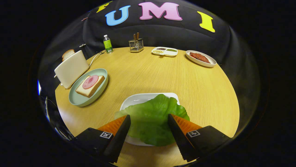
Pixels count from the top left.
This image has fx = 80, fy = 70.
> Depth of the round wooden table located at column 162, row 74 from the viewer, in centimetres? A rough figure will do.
28
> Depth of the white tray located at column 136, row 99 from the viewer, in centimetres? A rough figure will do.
19
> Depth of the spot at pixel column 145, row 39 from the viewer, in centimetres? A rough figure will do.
56
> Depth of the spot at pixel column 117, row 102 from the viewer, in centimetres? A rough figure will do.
19
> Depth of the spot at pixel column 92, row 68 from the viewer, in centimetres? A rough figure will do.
36
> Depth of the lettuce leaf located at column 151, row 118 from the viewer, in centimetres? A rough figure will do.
14
